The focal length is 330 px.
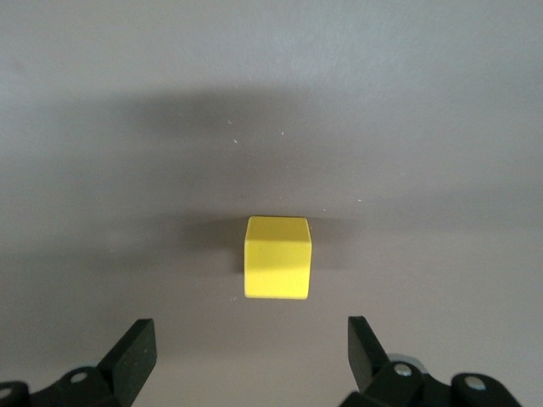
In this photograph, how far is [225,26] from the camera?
0.792 ft

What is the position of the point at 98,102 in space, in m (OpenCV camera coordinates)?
(-0.140, -0.082, 0.261)

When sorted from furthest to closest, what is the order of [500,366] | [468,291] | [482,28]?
[500,366]
[468,291]
[482,28]

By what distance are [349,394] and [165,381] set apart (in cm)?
33.8

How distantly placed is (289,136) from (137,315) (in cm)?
23.3

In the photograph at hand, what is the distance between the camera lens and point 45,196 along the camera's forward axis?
0.945 ft

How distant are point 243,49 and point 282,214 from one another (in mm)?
137

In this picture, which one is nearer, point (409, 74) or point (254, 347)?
point (409, 74)

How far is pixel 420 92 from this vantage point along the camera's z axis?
25.6 cm

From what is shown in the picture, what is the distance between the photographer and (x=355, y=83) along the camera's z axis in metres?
0.25

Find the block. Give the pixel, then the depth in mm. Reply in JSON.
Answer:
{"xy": [277, 259], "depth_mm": 252}

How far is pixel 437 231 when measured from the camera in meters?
0.30

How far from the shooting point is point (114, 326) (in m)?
0.33

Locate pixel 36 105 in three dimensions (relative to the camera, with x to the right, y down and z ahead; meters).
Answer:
(-0.191, -0.080, 0.262)

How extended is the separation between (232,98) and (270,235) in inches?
4.40

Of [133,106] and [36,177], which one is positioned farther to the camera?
[36,177]

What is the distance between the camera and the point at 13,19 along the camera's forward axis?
0.24 m

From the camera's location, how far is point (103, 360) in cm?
11.6
